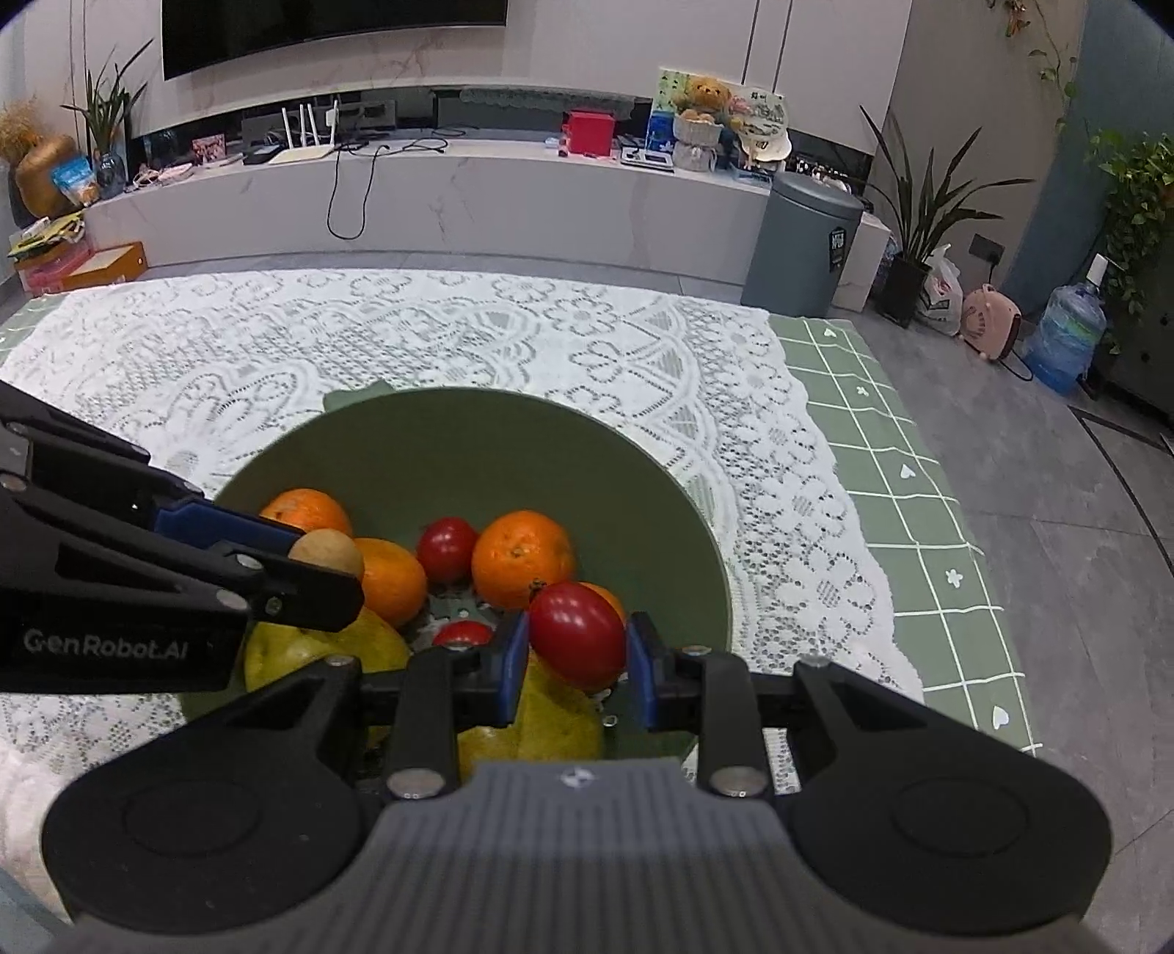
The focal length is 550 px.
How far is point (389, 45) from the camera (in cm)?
118.3
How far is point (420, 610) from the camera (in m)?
0.237
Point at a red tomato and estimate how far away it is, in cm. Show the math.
Location: (577, 630)
Edges: (538, 594), (619, 674)
Apparent span = √((619 - 538)² + (674 - 594)²) = 114 px
Real span ≈ 3.2 cm
Depth = focal length × real span / apparent span = 550 × 3.2 / 114 = 15.4 cm
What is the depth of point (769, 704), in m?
0.085
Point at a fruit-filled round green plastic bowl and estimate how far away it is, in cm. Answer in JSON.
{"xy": [401, 459], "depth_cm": 24.7}
